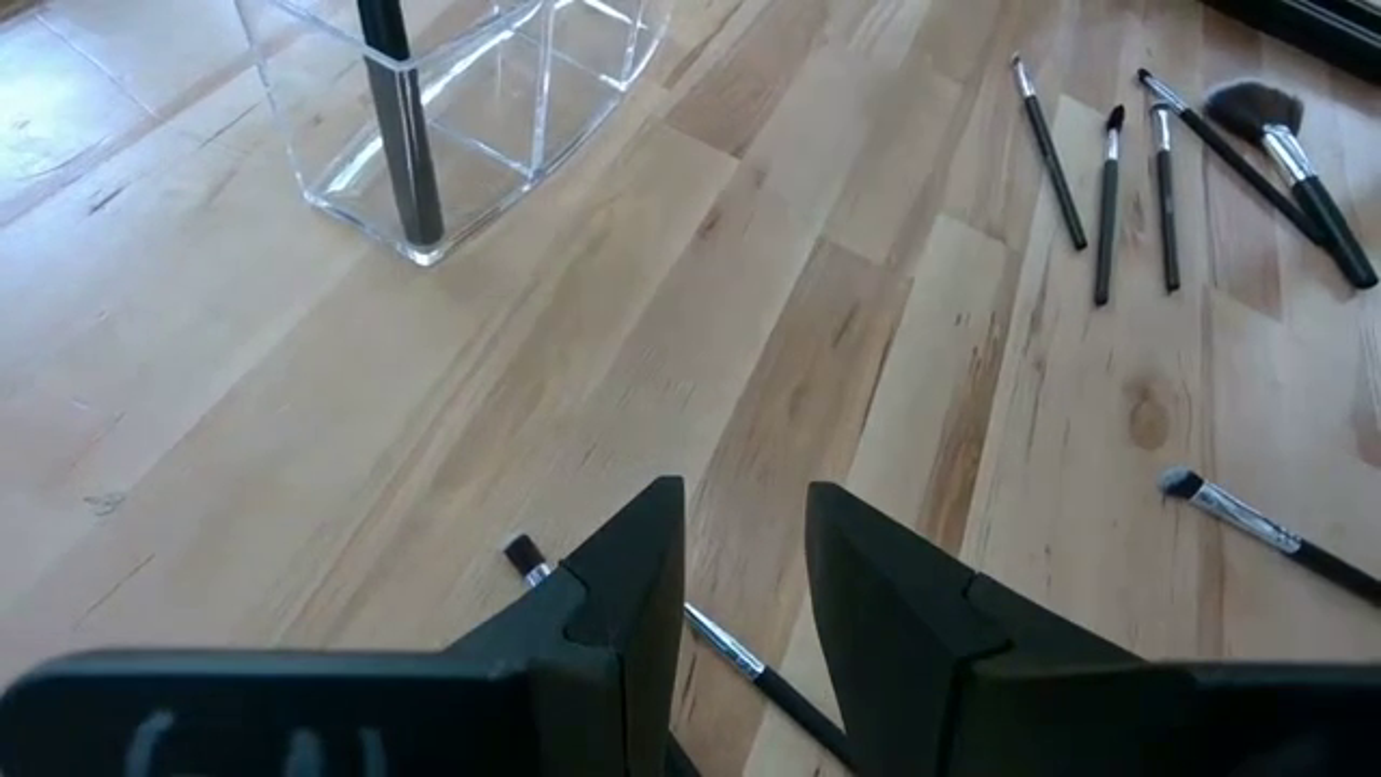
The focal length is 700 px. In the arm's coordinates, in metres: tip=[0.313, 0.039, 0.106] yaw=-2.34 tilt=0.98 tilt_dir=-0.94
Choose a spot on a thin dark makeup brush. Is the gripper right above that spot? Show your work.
Thin dark makeup brush: at (1157, 108)
Where the gripper would land: (645, 673)
Error right in the picture ≈ 0.284 m
Error up in the picture ≈ 0.321 m
Picture right, in the arm's axes = (cos(yaw), sin(yaw)) = (cos(-2.34), sin(-2.34)) = (-0.696, -0.718)
Picture up, in the arm's axes = (-sin(yaw), cos(yaw)) = (0.718, -0.696)
Move = error right · picture right + error up · picture up = 0.284 · (-0.696, -0.718) + 0.321 · (0.718, -0.696) = (0.033, -0.427) m
Goal = tip + move = (0.313, 0.039) + (0.033, -0.427) = (0.346, -0.388) m
Length of the move = √(0.033² + (-0.427)²) = 0.428 m
Lined up (within 0.02 m)? 0.428 ≥ 0.02, so no
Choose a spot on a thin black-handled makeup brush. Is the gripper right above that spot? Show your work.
Thin black-handled makeup brush: at (1215, 141)
Where the gripper would land: (645, 673)
Error right in the picture ≈ 0.315 m
Error up in the picture ≈ 0.301 m
Picture right, in the arm's axes = (cos(yaw), sin(yaw)) = (cos(-2.34), sin(-2.34)) = (-0.696, -0.718)
Picture up, in the arm's axes = (-sin(yaw), cos(yaw)) = (0.718, -0.696)
Move = error right · picture right + error up · picture up = 0.315 · (-0.696, -0.718) + 0.301 · (0.718, -0.696) = (-0.003, -0.436) m
Goal = tip + move = (0.313, 0.039) + (-0.003, -0.436) = (0.310, -0.397) m
Length of the move = √((-0.003)² + (-0.436)²) = 0.436 m
Lined up (within 0.02 m)? 0.436 ≥ 0.02, so no
